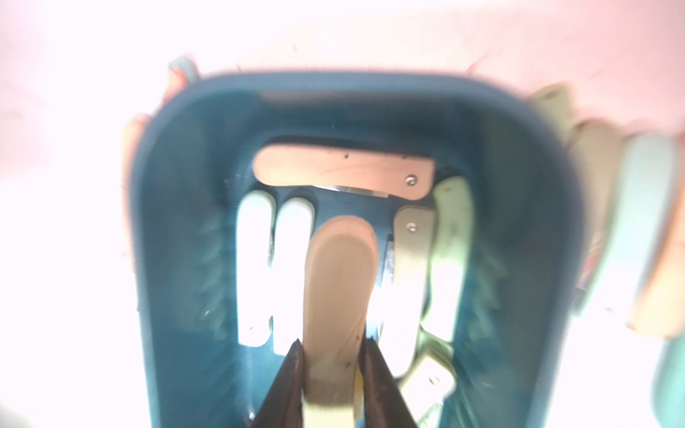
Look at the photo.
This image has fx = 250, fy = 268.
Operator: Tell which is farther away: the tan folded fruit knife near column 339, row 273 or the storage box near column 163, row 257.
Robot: The storage box
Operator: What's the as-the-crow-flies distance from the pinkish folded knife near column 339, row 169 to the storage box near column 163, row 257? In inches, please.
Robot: 3.9 in
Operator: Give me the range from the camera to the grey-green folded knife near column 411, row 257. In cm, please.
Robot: 14.7 cm
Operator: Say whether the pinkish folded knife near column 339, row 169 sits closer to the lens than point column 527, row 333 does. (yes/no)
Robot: No
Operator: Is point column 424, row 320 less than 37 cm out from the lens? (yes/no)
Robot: Yes
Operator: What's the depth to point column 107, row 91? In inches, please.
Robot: 6.6 in
